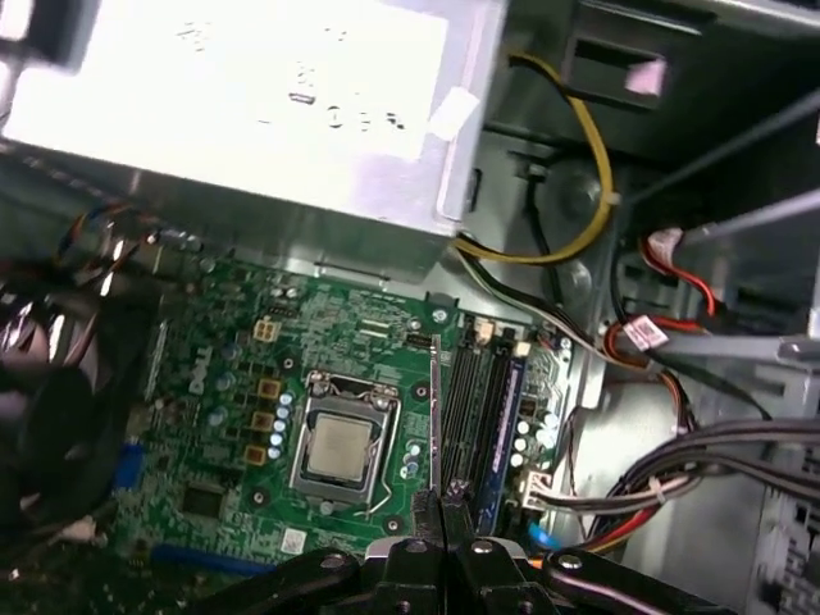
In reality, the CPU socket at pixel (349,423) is 5 centimeters wide.
